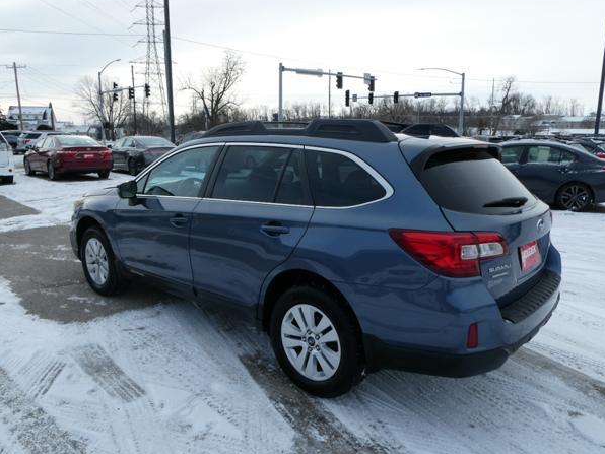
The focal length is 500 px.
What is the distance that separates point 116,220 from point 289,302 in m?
2.38

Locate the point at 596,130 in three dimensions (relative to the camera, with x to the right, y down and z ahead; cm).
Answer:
(1713, -562, 2875)

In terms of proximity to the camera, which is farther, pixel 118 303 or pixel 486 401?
pixel 118 303

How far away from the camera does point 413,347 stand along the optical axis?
2.76 m

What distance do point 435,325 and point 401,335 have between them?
0.71 ft

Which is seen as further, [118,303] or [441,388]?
[118,303]

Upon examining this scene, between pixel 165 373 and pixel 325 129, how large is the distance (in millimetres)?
2090

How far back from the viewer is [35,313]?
15.6 feet

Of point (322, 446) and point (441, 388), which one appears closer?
point (322, 446)

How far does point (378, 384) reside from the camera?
3.48m

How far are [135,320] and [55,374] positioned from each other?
3.41 feet

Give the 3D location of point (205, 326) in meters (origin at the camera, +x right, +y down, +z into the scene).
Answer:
(-0.87, 0.89, 4.44)

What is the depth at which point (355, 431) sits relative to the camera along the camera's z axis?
2.94m

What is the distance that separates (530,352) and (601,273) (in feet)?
9.56

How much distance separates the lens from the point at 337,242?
9.71ft

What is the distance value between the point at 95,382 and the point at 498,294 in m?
2.74

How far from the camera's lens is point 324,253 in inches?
118

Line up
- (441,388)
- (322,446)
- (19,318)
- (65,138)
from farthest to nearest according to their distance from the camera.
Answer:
(65,138), (19,318), (441,388), (322,446)

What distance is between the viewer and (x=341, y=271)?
2.92m

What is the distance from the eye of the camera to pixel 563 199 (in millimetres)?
11254

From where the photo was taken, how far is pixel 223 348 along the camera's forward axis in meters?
3.99

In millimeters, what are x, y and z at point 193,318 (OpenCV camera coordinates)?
(-1019, 853, 4637)

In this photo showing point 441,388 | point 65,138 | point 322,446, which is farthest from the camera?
point 65,138
